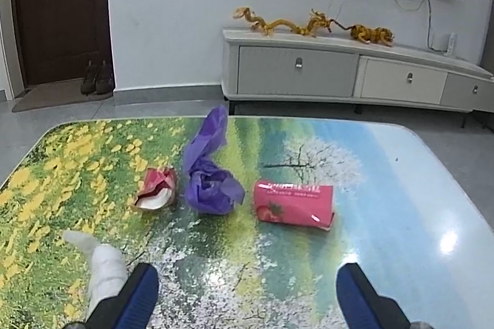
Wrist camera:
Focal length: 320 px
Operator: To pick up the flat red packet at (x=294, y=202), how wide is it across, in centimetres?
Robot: Around 3.5 centimetres.
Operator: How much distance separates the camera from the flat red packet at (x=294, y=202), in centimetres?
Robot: Around 26.7 centimetres.
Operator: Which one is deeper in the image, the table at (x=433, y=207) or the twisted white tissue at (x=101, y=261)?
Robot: The table.
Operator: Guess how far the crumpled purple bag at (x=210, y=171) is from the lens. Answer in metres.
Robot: Around 0.272 metres.
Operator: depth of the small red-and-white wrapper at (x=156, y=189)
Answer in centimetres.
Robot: Around 28.1 centimetres.
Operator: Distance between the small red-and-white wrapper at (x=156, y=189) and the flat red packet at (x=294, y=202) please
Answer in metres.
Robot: Around 0.124 metres.
